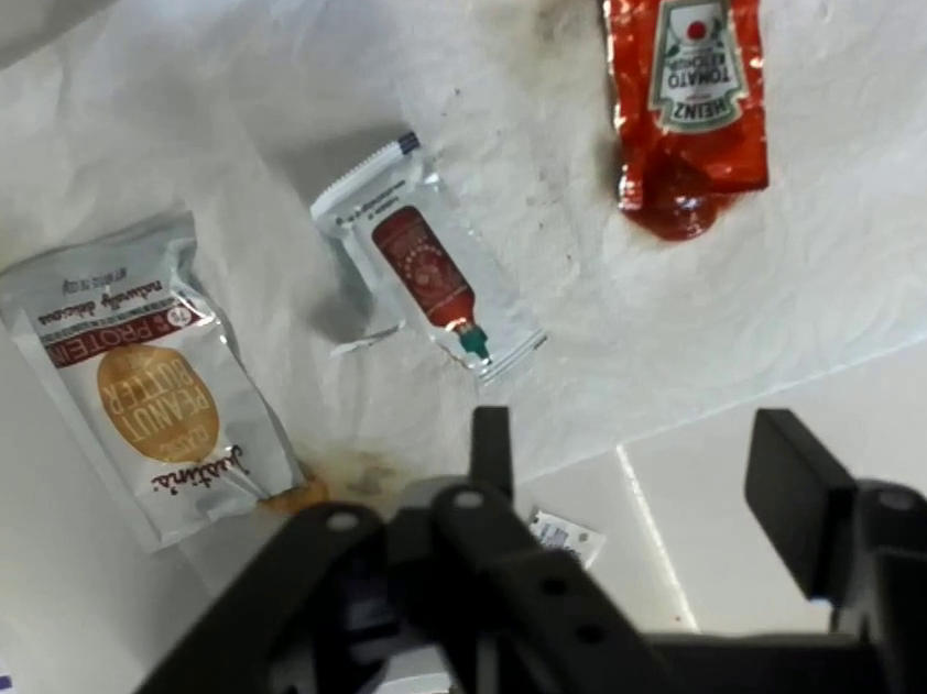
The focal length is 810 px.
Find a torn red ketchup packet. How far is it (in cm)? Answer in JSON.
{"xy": [695, 79], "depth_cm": 21.6}
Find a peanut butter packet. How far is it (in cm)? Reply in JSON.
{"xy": [157, 404], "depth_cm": 25.7}
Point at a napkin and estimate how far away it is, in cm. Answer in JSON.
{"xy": [828, 256], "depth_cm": 23.2}
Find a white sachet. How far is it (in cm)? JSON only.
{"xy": [443, 267], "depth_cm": 23.2}
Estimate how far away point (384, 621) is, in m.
0.116
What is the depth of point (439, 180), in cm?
23.2
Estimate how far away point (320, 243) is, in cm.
24.0
